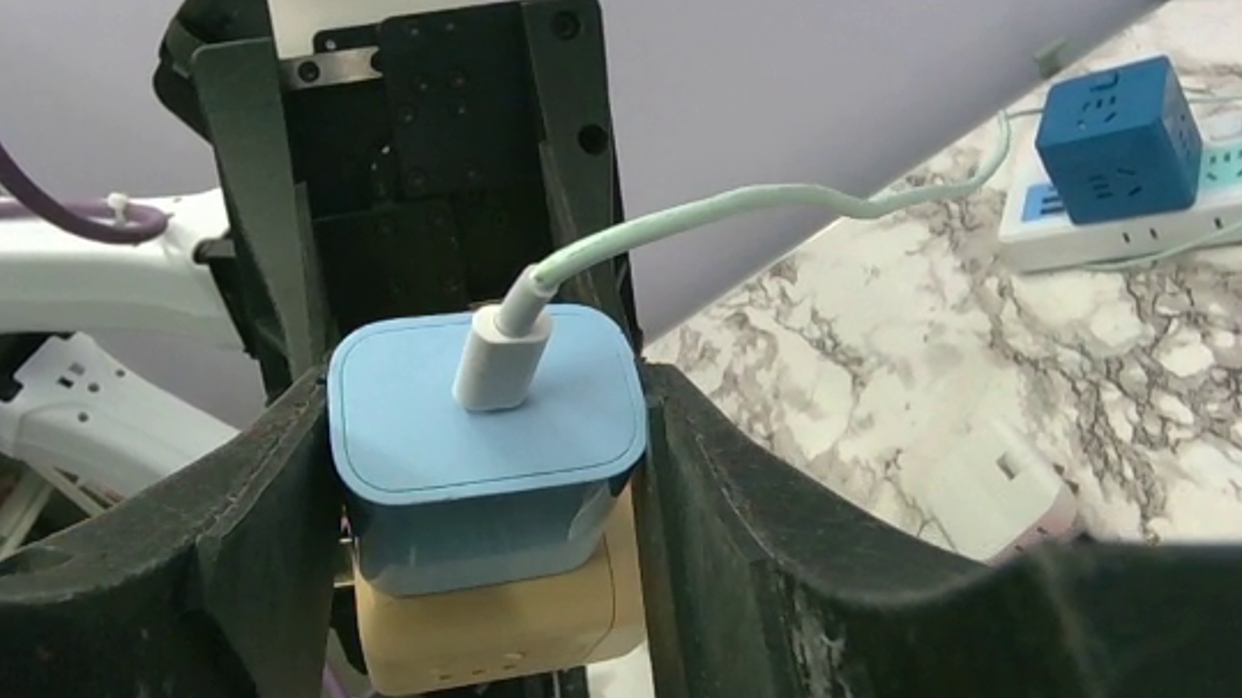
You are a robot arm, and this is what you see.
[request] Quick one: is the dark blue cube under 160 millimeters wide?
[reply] Yes
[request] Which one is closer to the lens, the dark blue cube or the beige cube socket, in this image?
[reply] Going with the beige cube socket.
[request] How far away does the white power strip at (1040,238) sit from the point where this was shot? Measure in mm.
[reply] Approximately 519 millimeters.
